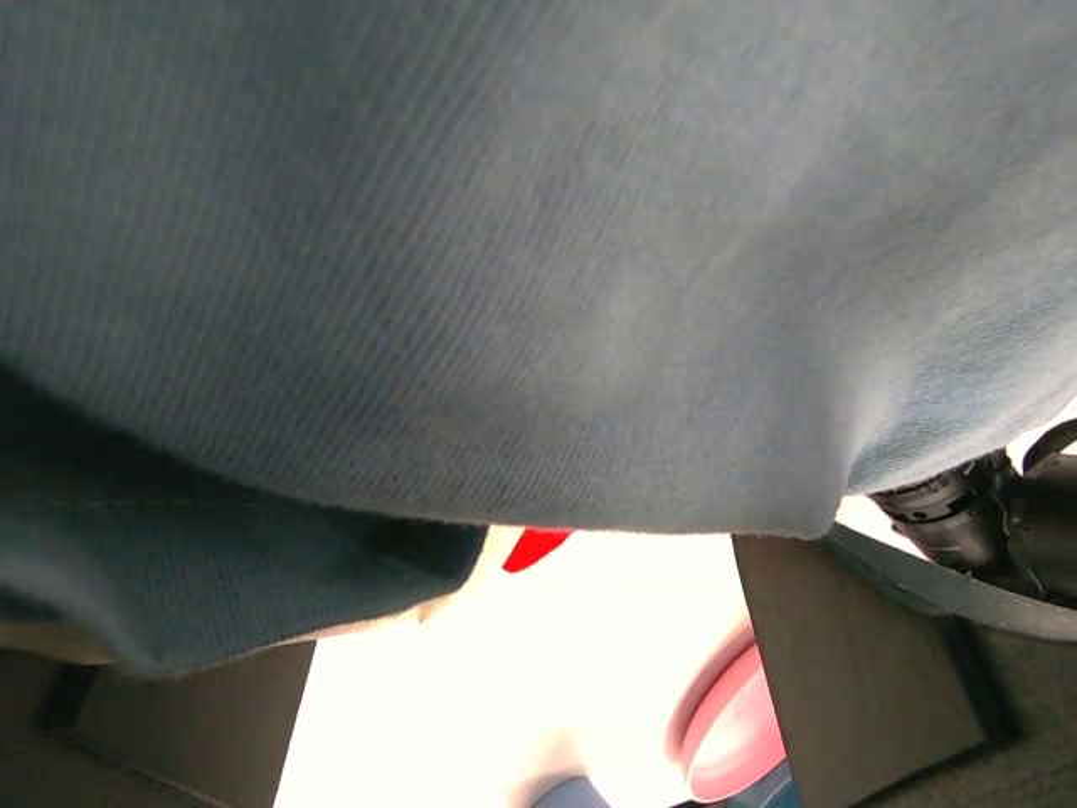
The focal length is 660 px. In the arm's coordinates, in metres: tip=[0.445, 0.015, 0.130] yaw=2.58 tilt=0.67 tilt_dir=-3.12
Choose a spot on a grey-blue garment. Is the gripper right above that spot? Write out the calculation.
Grey-blue garment: at (779, 344)
Spot straight below the gripper: (359, 322)
Error right in the picture ~ -0.008 m (as if seen from straight overhead; perspective puts the point's pixel right of the landing spot)
Error up in the picture ~ 0.062 m (as if seen from straight overhead; perspective puts the point's pixel below the landing spot)
Picture right, in the arm's axes = (cos(yaw), sin(yaw)) = (cos(2.58), sin(2.58)) = (-0.846, 0.533)
Picture up, in the arm's axes = (-sin(yaw), cos(yaw)) = (-0.533, -0.846)
Move = error right * picture right + error up * picture up = -0.008 * (-0.846, 0.533) + 0.062 * (-0.533, -0.846) = (-0.026, -0.057) m
Goal = tip + move = (0.445, 0.015) + (-0.026, -0.057) = (0.419, -0.042) m
Length of the move = sqrt((-0.026)**2 + (-0.057)**2) = 0.063 m
Lined up (within 0.02 m)? 0.063 >= 0.02, so no
